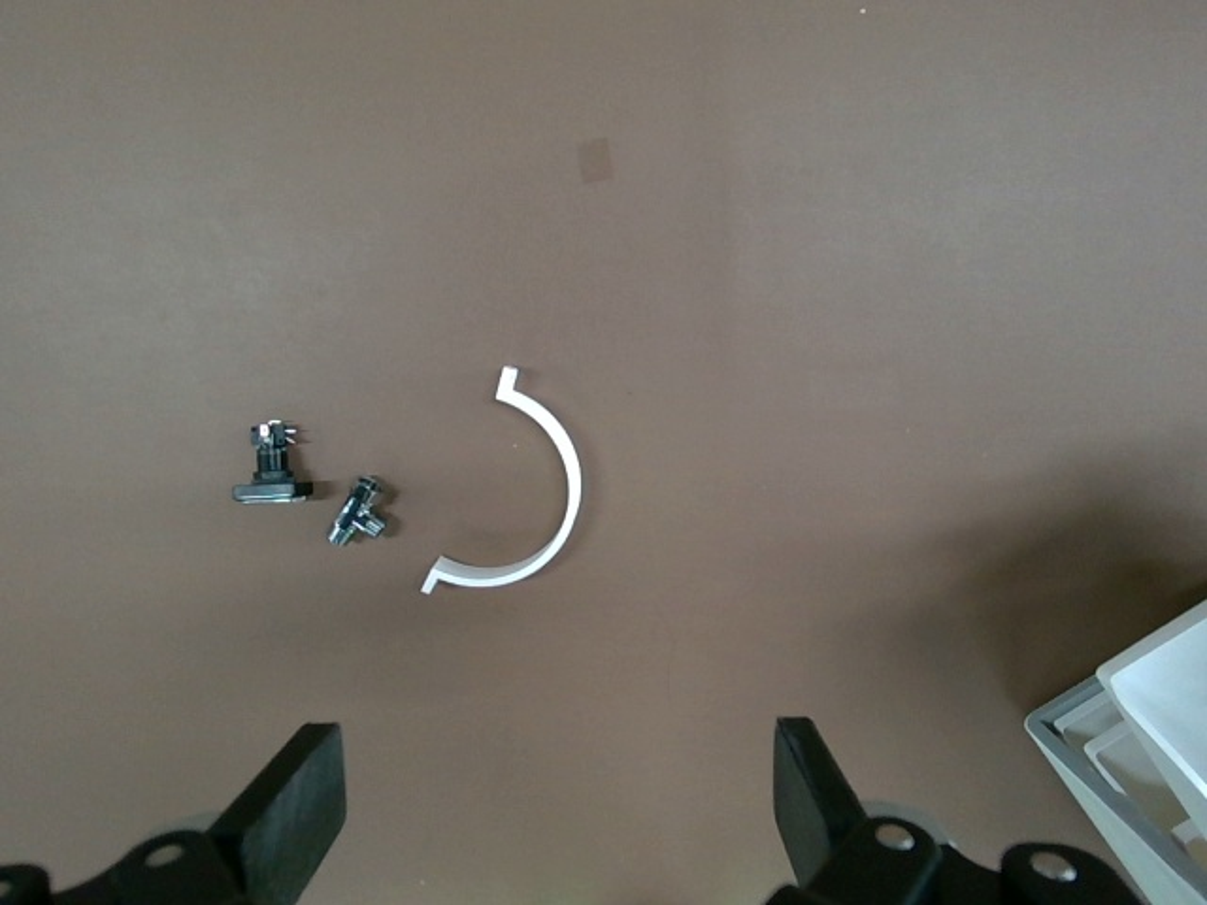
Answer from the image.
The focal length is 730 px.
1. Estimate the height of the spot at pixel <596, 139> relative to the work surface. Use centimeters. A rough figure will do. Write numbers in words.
zero centimetres
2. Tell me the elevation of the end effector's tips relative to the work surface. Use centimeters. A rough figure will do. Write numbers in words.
forty-two centimetres
